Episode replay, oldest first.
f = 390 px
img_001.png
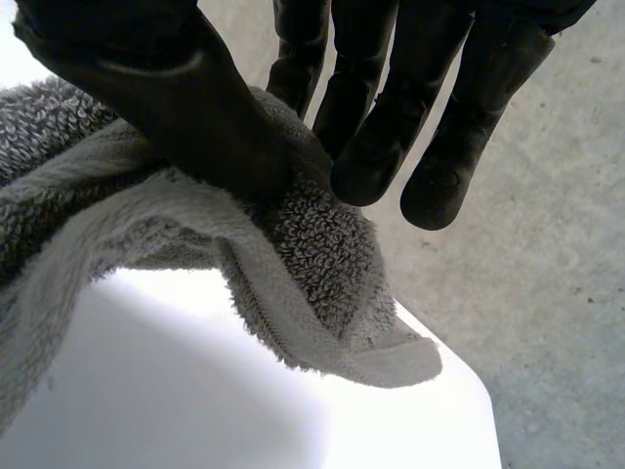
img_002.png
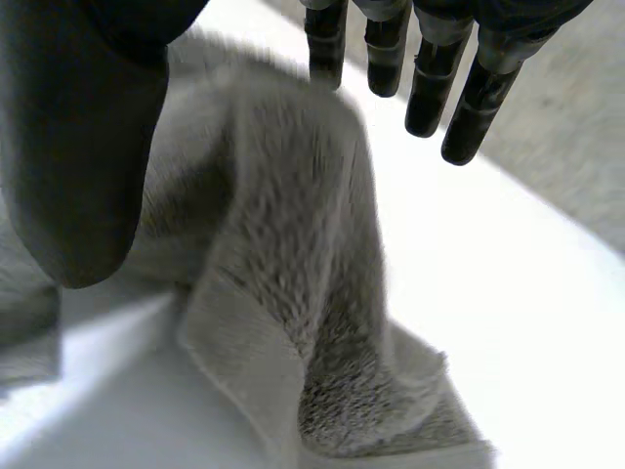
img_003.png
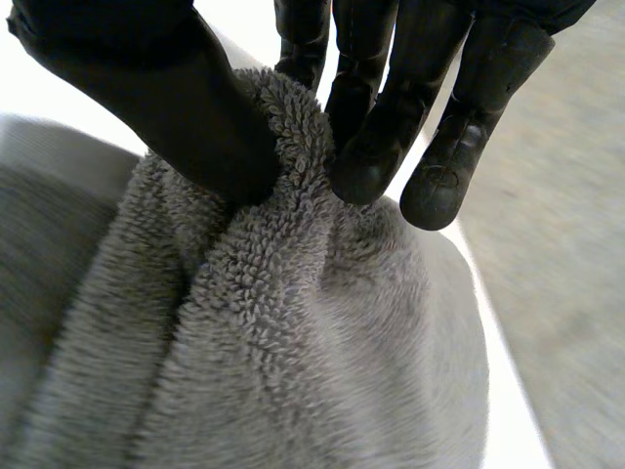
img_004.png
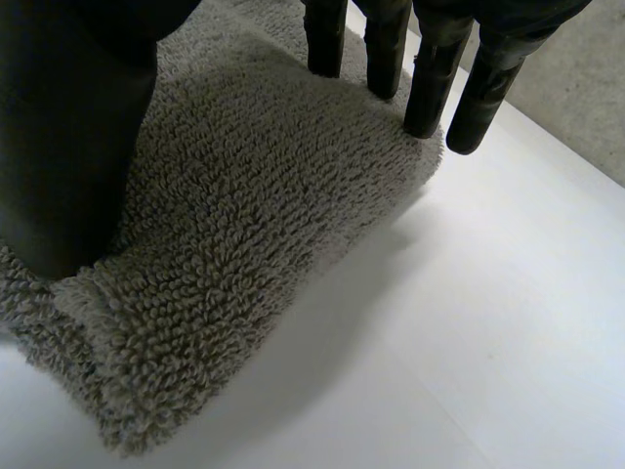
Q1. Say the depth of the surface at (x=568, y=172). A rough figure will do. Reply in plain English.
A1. Maybe 46 cm.

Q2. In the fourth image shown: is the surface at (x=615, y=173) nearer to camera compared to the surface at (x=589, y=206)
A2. No

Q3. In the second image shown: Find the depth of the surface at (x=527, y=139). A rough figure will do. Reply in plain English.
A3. It's 55 cm away.

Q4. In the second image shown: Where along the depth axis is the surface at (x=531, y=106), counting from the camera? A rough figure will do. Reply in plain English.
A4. It's about 53 cm away.

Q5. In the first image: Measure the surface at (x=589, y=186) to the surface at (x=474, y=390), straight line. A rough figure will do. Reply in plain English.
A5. Estimated: 35 cm.

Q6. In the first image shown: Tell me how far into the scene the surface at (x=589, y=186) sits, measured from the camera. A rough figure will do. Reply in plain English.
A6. I'd say 54 cm.

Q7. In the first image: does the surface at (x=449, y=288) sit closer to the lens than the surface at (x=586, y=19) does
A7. No

